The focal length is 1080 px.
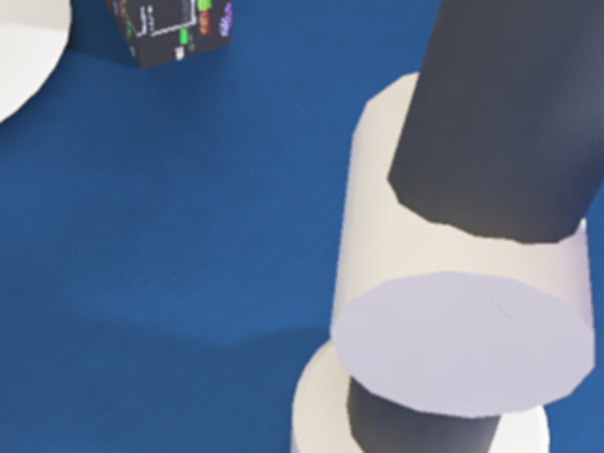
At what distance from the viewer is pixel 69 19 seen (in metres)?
0.67

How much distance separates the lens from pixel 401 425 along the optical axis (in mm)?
434

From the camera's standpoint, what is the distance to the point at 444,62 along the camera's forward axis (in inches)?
11.98

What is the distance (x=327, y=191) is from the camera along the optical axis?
60.9 cm

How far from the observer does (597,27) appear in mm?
269

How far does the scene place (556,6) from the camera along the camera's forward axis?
10.49 inches
